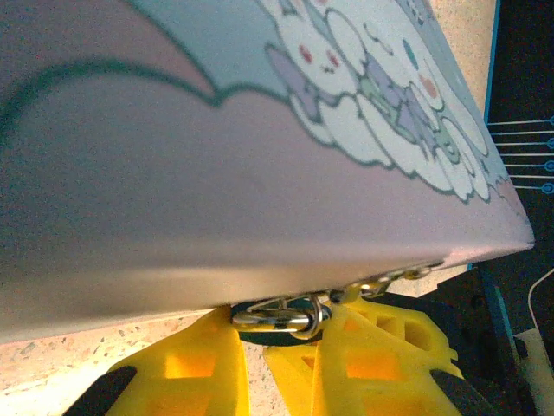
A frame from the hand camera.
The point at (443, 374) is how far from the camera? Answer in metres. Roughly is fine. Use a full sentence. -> The point at (443, 374) appears at a camera distance of 0.06 metres.
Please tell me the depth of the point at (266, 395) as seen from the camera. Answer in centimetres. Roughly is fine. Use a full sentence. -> The estimated depth of the point at (266, 395) from the camera is 22 centimetres.
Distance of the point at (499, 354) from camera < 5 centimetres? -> no
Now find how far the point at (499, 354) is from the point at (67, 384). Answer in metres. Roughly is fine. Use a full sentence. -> Measured point to point, the point at (67, 384) and the point at (499, 354) are 0.17 metres apart.
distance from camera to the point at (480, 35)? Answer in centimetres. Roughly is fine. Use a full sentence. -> The distance between the lens and the point at (480, 35) is 50 centimetres.
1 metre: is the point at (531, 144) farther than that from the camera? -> no
